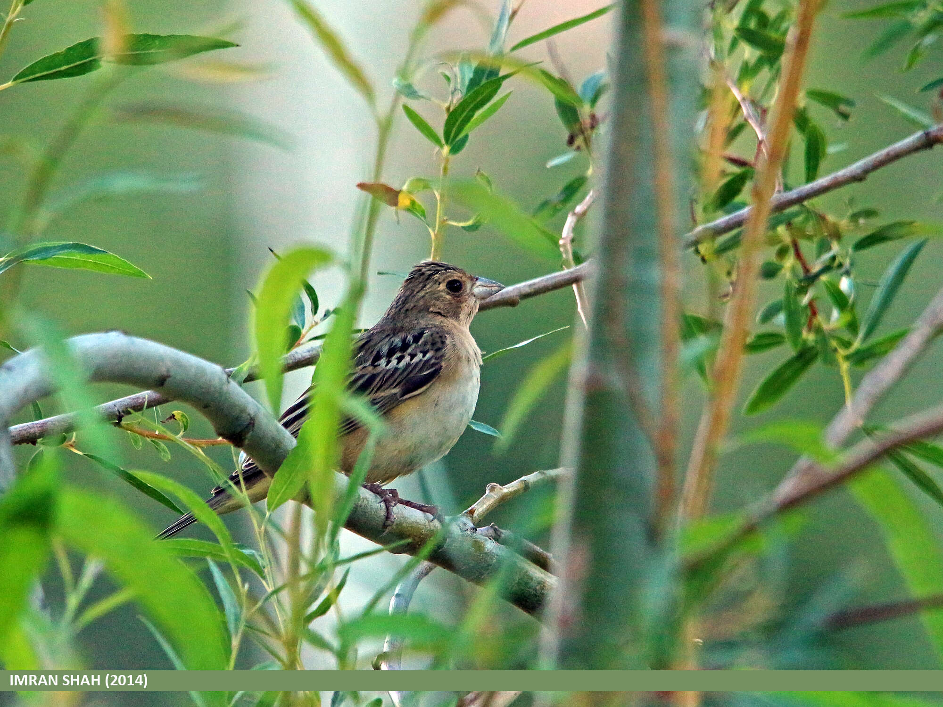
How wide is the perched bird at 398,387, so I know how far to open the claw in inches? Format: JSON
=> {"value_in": 2.0}
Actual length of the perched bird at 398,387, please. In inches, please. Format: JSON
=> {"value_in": 6.1}
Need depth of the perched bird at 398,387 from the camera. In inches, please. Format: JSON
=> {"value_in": 20.8}
